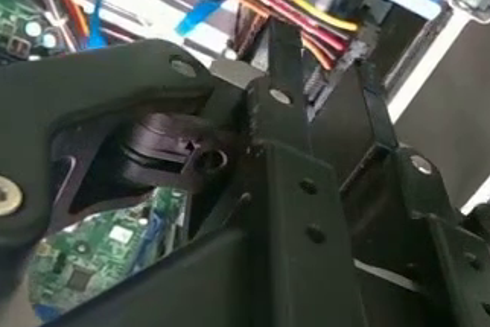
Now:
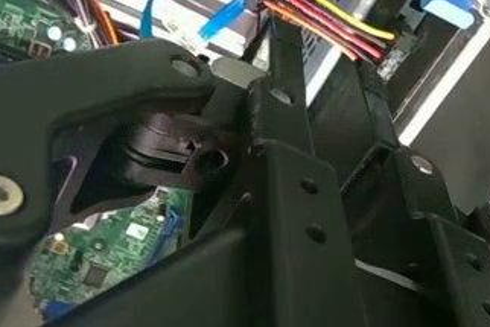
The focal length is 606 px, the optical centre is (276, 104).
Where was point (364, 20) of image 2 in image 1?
[327, 11]
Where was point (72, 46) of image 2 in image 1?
[52, 42]
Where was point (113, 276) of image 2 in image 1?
[97, 280]
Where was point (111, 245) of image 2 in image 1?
[95, 248]
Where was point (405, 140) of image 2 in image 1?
hidden
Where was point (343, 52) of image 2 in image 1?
[306, 45]
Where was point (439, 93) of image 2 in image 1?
[408, 90]
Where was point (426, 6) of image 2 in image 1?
out of view
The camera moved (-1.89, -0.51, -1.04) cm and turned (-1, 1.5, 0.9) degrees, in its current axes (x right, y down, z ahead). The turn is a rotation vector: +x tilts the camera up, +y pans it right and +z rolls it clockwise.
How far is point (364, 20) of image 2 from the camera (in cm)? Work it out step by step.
Same point in image 1: (327, 11)
Lens distortion: small
Without the rotation = (327, 11) rotated by (1, -1.5, -0.9) degrees = (310, 0)
Parallax in x = 310 - 364 = -54 px
Pixels from centre = 310 - 276 = 34 px
Depth = (focal length * move right - pixels from centre * move ahead) / parallax = (606 * (-1.89) - 34 * (-1.04)) / (-54) = (-1145.34 - (-35.36)) / (-54) = -1109.98 / (-54) = 20.6 cm
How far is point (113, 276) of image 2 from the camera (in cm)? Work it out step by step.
Same point in image 1: (97, 280)
Lens distortion: small
Without the rotation = (97, 280) rotated by (1, -1.5, -0.9) degrees = (83, 273)
Parallax in x = 83 - 113 = -30 px
Pixels from centre = 83 - 276 = -193 px
Depth = (focal length * move right - pixels from centre * move ahead) / parallax = (606 * (-1.89) - (-193) * (-1.04)) / (-30) = (-1145.34 - 200.72) / (-30) = -1346.06 / (-30) = 44.9 cm
